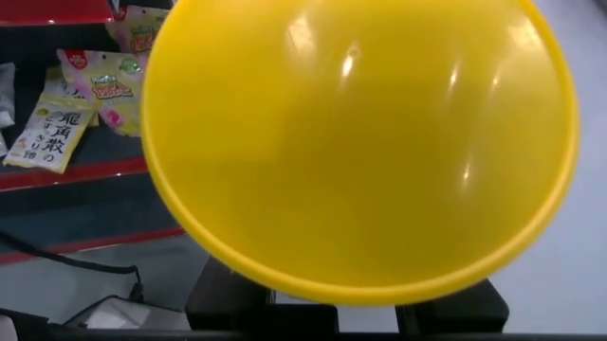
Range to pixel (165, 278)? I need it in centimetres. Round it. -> 109
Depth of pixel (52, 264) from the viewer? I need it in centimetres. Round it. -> 104
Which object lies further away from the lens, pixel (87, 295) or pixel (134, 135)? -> pixel (87, 295)
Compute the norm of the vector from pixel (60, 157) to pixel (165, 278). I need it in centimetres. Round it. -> 58
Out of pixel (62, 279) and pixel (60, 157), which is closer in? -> pixel (60, 157)
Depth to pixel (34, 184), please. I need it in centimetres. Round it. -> 70
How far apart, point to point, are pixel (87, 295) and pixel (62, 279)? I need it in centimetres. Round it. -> 10
